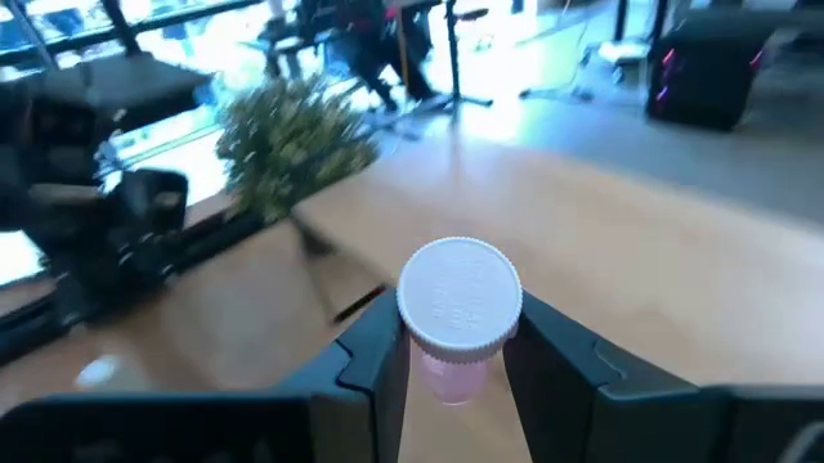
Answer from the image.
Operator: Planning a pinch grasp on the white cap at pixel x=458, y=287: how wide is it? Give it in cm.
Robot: Approximately 2.5 centimetres.
